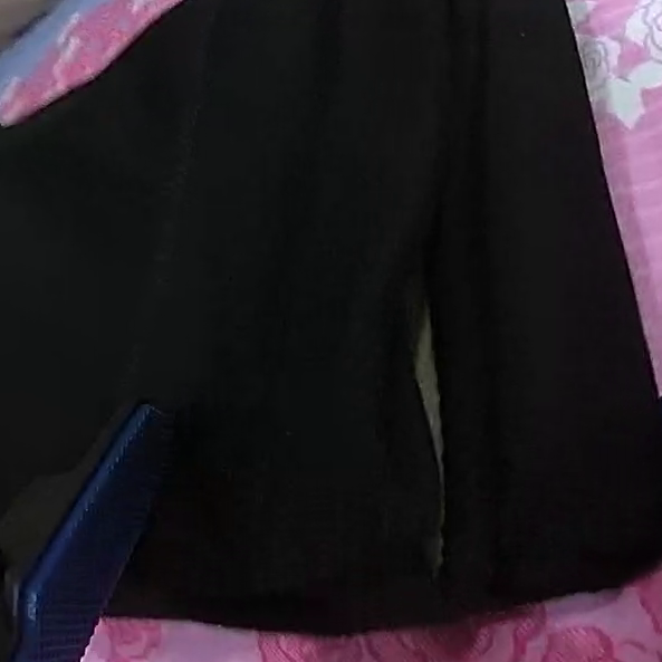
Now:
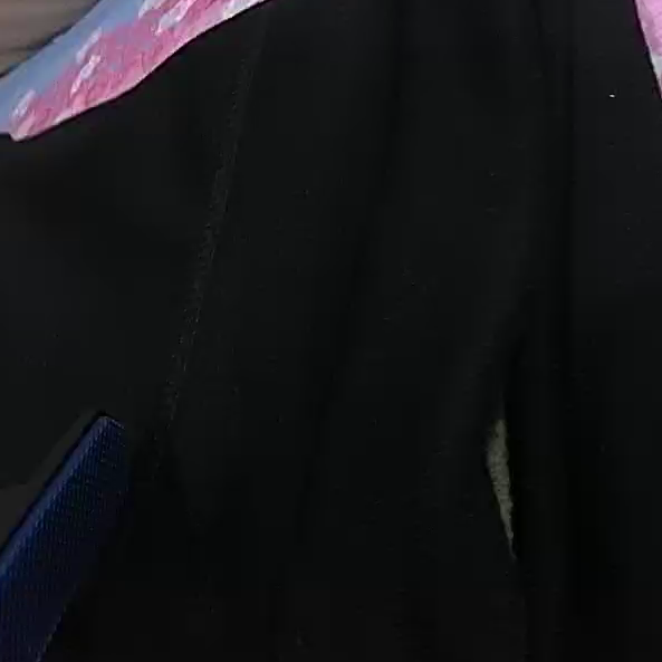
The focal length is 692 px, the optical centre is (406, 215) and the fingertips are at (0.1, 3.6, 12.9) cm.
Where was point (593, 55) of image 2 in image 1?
[508, 7]
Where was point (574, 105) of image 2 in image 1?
[493, 47]
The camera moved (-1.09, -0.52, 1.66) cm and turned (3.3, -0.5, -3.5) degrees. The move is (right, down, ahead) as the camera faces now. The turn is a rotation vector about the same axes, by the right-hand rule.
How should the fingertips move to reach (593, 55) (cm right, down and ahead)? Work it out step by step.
Match in image 1: (508, 7)
Lens distortion: small
Corrected for the turn = (508, 7) rotated by (-3.3, 0.5, 3.5) degrees = (524, 56)
Disparity in x = 524 - 593 = -69 px
Pixels from centre = 524 - 406 = 118 px
Depth = (focal length * move right - pixels from centre * move ahead) / disparity = (692 * (-1.09) - 118 * 1.66) / (-69) = (-754.28 - 195.88) / (-69) = -950.16 / (-69) = 13.8 cm
Right of the camera ≈ 3.9 cm
Down from the camera ≈ -3.4 cm
From the fingertips = (right, down, depth) - fingertips = (3.9, -3.4, 13.8) - (0.1, 3.6, 12.9) = (3.8, -7.0, 0.9) cm
Between the fingers? no
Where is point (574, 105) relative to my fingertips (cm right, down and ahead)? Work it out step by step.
Match in image 1: (493, 47)
Lens distortion: small
Corrected for the turn = (493, 47) rotated by (-3.3, 0.5, 3.5) degrees = (507, 94)
Disparity in x = 507 - 574 = -67 px
Pixels from centre = 507 - 406 = 101 px
Depth = (focal length * move right - pixels from centre * move ahead) / disparity = (692 * (-1.09) - 101 * 1.66) / (-67) = (-754.28 - 167.66) / (-67) = -921.94 / (-67) = 13.8 cm
Right of the camera ≈ 3.5 cm
Down from the camera ≈ -2.3 cm
From the fingertips = (right, down, depth) - fingertips = (3.5, -2.3, 13.8) - (0.1, 3.6, 12.9) = (3.4, -5.9, 0.9) cm
Between the fingers? no
